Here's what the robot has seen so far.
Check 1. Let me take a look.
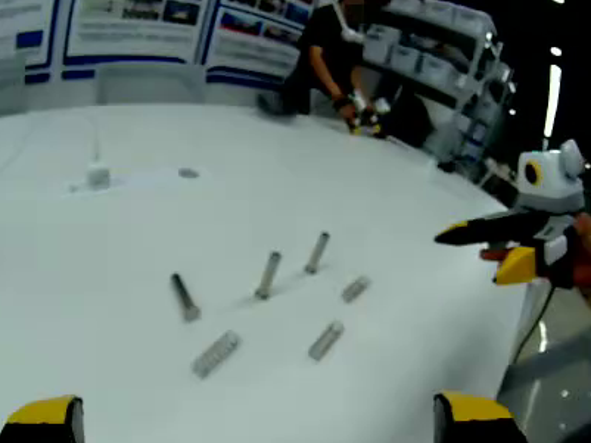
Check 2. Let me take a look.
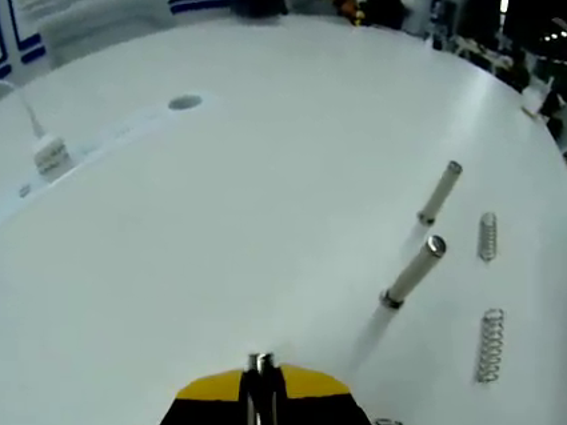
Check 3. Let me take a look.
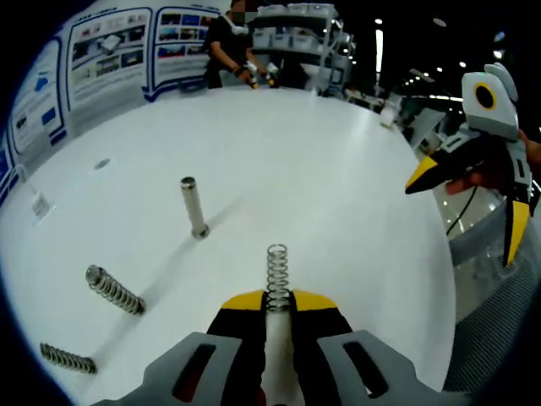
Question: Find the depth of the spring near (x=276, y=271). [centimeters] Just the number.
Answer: 13.6

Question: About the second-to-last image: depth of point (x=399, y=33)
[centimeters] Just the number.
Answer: 120.4

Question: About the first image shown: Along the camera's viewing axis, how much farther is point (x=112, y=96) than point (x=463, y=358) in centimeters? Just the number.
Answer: 50.7

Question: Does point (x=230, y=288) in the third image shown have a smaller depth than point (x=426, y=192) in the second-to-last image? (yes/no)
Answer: yes

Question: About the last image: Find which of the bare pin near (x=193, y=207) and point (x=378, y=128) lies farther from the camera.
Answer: point (x=378, y=128)

